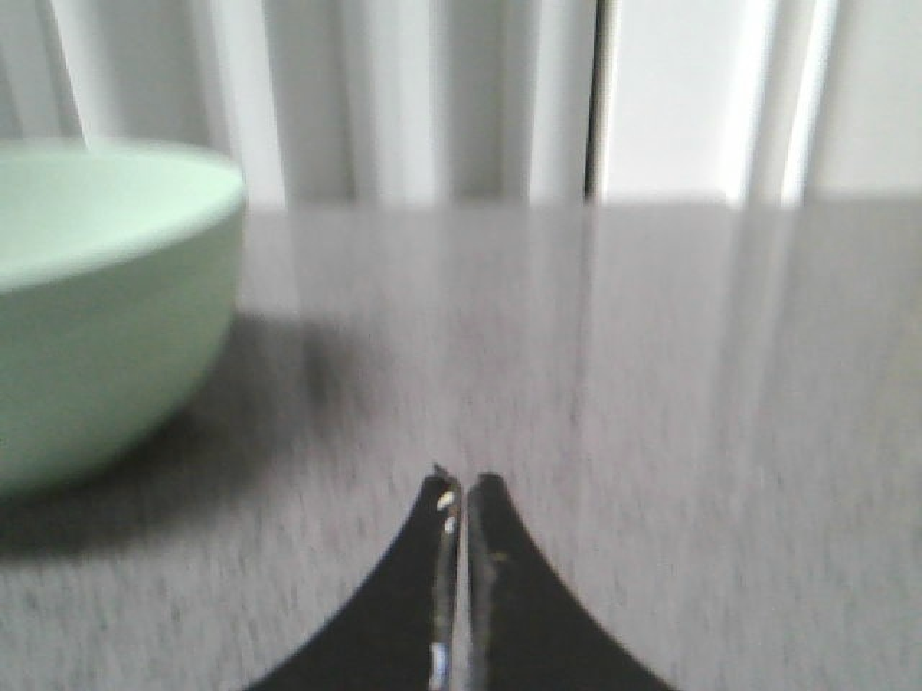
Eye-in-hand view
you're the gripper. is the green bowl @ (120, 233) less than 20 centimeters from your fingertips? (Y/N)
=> N
